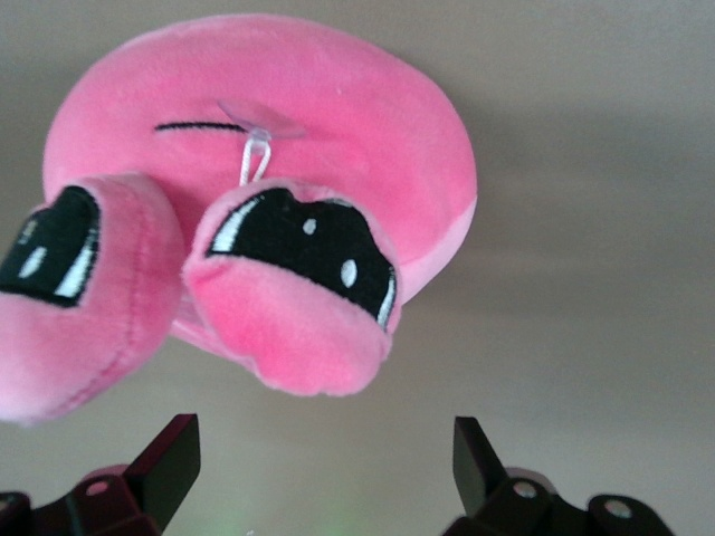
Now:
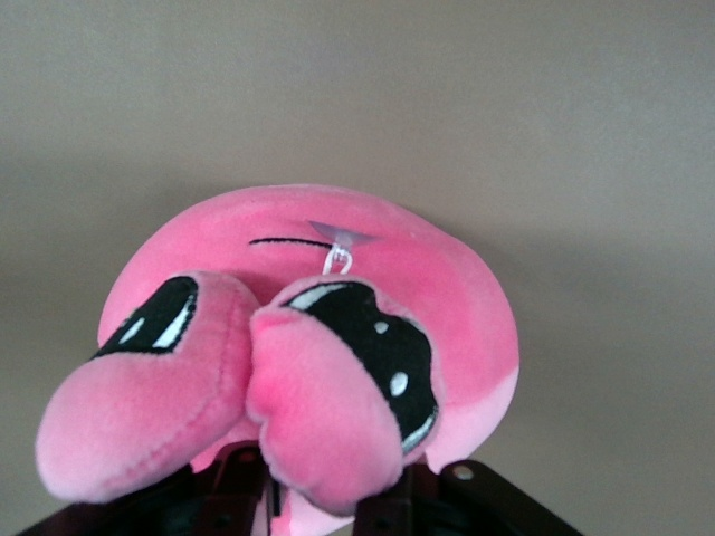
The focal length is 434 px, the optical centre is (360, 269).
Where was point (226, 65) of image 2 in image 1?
out of view
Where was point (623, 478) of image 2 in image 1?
[603, 300]
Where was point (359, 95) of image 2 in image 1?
out of view
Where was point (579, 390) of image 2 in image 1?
[557, 211]
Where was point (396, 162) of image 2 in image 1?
out of view
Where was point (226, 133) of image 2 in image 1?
out of view
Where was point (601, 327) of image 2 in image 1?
[581, 139]
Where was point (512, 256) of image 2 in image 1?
[479, 60]
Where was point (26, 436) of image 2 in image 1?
hidden
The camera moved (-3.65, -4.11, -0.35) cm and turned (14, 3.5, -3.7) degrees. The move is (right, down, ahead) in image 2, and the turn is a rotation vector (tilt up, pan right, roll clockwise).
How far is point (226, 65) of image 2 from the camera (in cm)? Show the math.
In image 1: out of view, so can't triangulate
Depth ≈ 23.0 cm
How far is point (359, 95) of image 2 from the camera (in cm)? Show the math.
In image 1: out of view, so can't triangulate
Depth ≈ 23.4 cm
